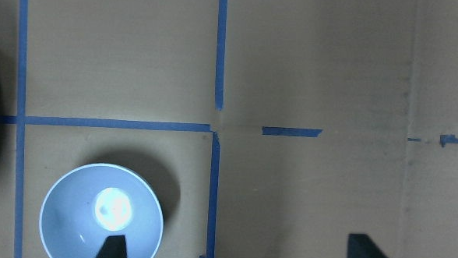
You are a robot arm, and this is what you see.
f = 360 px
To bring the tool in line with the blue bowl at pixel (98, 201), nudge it left.
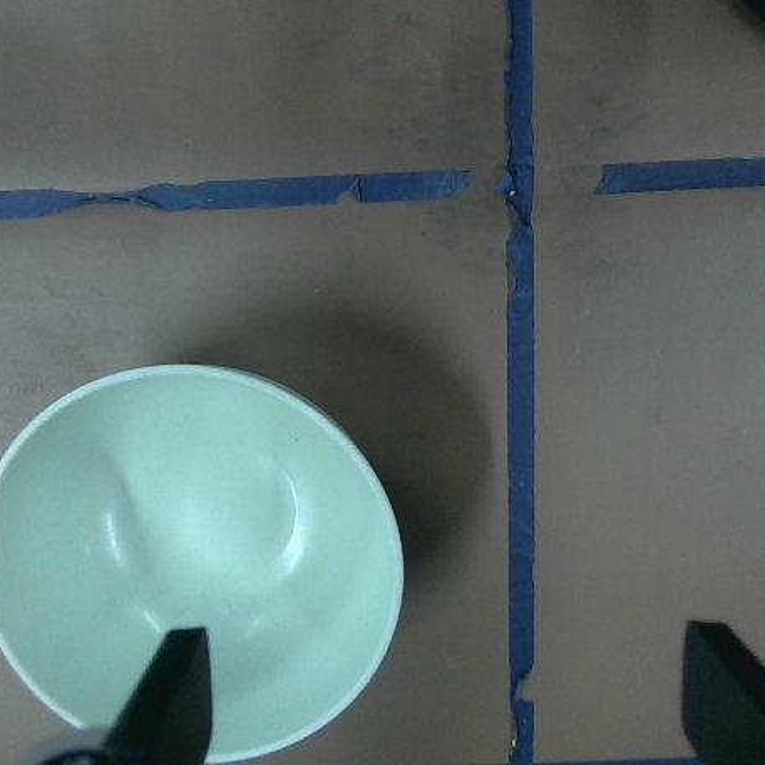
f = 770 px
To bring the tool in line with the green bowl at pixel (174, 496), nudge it left.
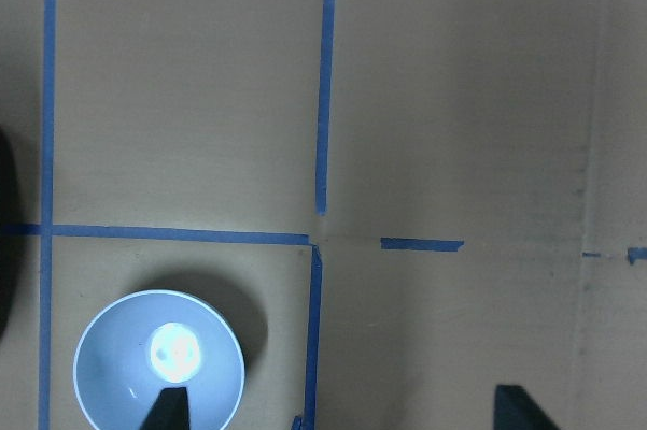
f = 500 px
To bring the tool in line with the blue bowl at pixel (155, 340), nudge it left.
